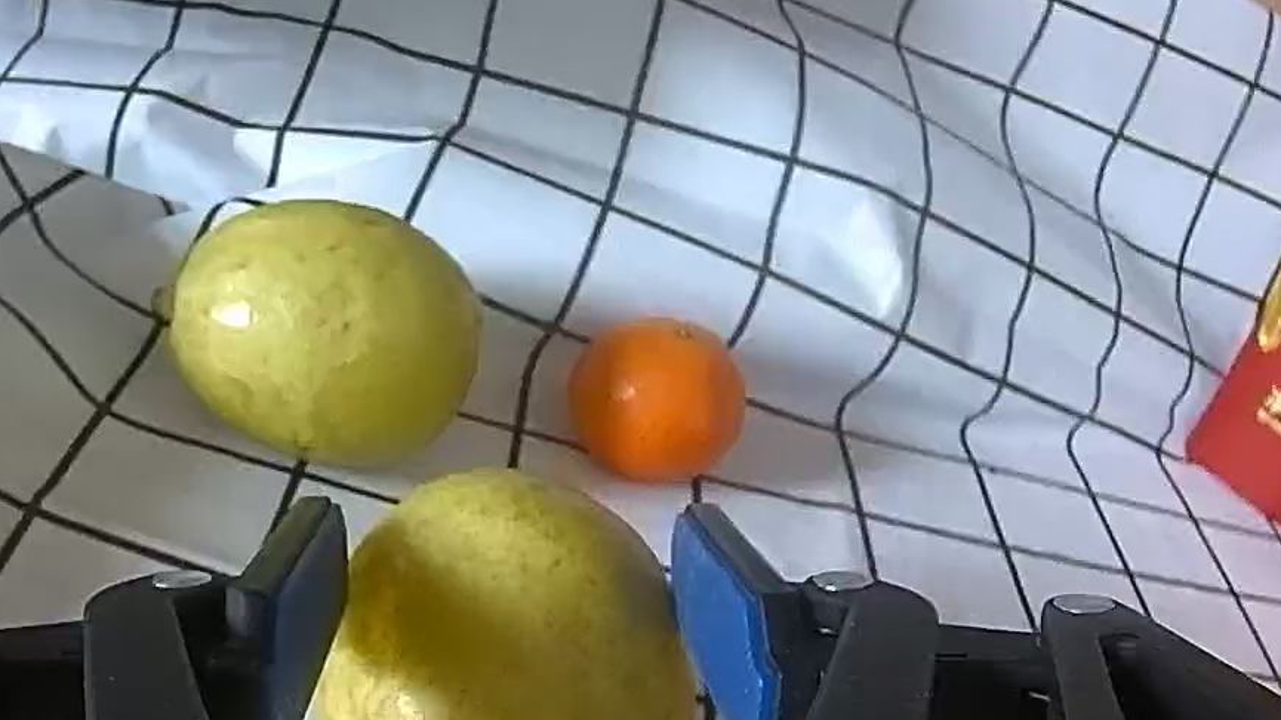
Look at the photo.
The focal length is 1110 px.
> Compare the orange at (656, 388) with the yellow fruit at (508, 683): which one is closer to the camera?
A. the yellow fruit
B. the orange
A. the yellow fruit
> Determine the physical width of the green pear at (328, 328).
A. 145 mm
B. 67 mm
B. 67 mm
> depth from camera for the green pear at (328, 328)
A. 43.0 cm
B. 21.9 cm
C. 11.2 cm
B. 21.9 cm
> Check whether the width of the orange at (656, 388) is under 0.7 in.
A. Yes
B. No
B. No
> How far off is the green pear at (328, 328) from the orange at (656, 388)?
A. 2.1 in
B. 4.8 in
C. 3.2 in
C. 3.2 in
